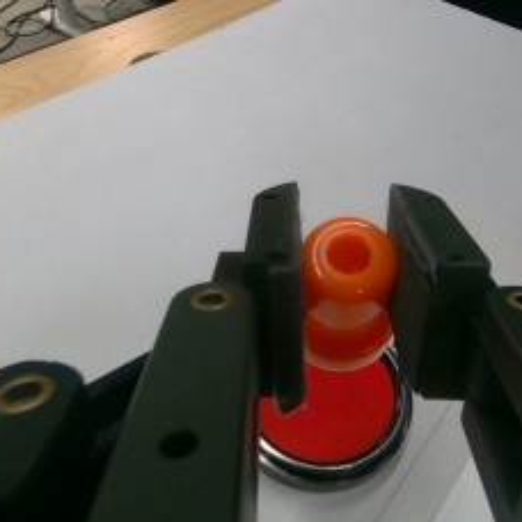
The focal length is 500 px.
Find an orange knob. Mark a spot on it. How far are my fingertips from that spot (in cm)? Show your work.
Where the fingertips would meet: pixel (331, 253), depth ≈ 10.8 cm
Orange knob: pixel (346, 250), depth ≈ 9.8 cm
Ahead = object depth − fingertip depth = 9.8 − 10.8 = -1.0 cm
Right of the fingertips ≈ 0.3 cm
Down from the fingertips ≈ 0.0 cm
Straight-line distance = √(ahead² + right² + down²) = √((-1.0)² + 0.3² + 0.0²) = 1.0 cm
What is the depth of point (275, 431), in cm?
17.5
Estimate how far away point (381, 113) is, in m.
0.336
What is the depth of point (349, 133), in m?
0.316
